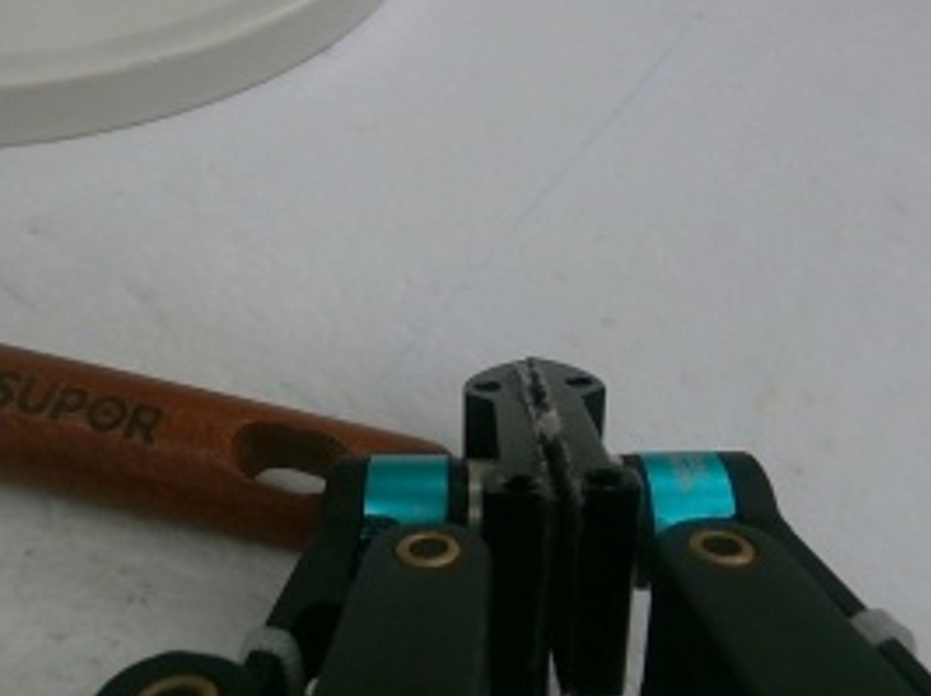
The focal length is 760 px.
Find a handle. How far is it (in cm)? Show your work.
Position in the image: (5, 410)
Opposite edges: (49, 483), (76, 360)
Size in the image = sqrt((76 - 49)^2 + (483 - 360)^2) = 126 px
Real size ≈ 1.7 cm
Depth = focal length * real size / size in the image = 760 * 1.7 / 126 = 10.3 cm
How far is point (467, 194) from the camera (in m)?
0.143
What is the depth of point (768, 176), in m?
0.157
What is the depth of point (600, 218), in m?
0.144
